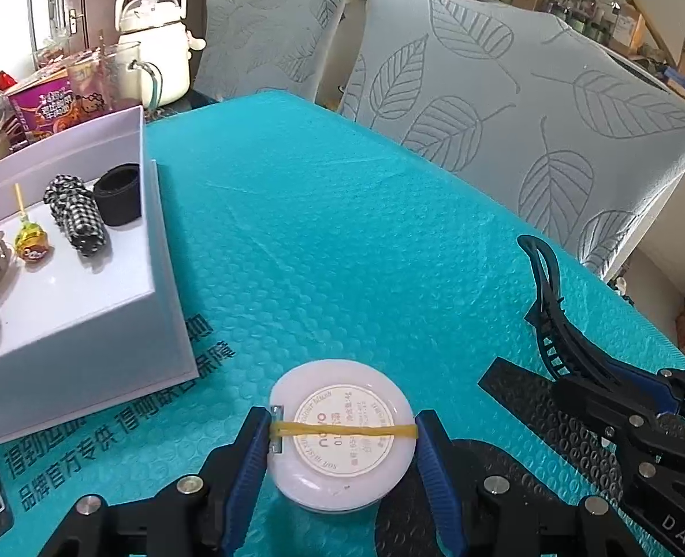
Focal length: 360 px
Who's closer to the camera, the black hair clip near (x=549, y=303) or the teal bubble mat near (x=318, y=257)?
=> The black hair clip is closer to the camera.
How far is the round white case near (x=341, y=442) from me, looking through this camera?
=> Depth: 10.4 cm.
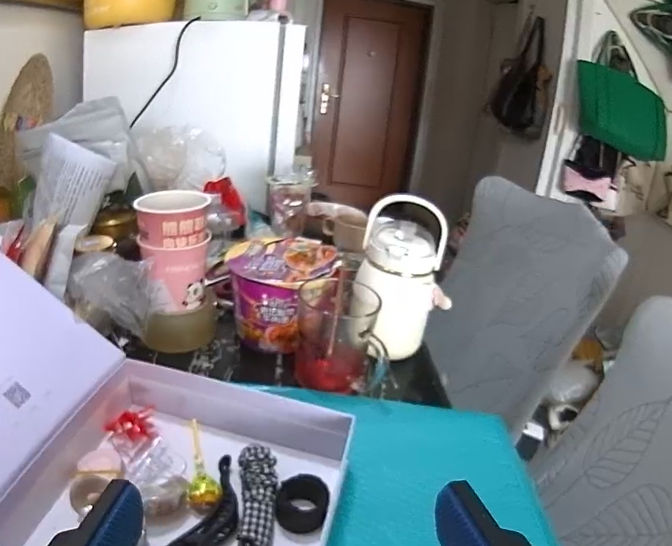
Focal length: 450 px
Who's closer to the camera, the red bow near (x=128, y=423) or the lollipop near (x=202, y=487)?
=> The lollipop is closer to the camera.
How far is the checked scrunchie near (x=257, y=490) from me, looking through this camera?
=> Depth: 30.5 cm.
